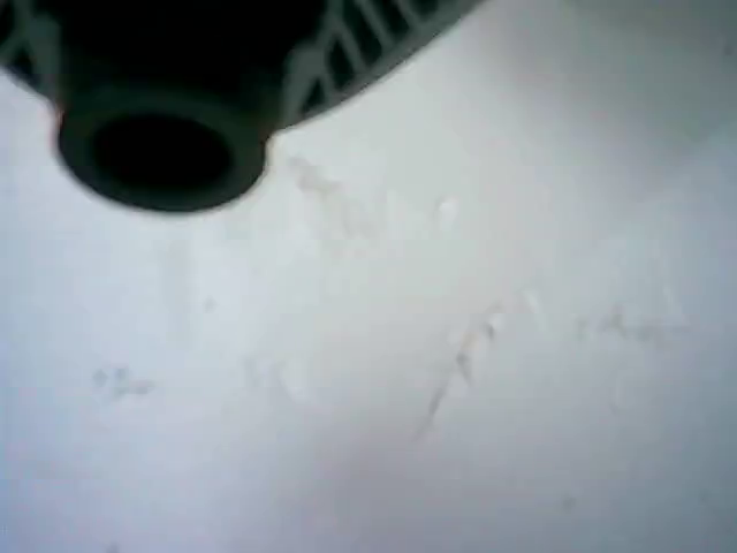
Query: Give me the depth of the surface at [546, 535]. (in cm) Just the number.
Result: 25.1
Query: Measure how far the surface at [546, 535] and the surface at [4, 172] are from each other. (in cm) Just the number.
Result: 28.3
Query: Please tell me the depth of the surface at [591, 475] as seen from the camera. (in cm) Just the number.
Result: 24.9
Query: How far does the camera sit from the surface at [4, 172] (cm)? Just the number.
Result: 19.9
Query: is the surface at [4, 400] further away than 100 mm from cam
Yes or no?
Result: yes
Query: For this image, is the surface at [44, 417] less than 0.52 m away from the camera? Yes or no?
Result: yes
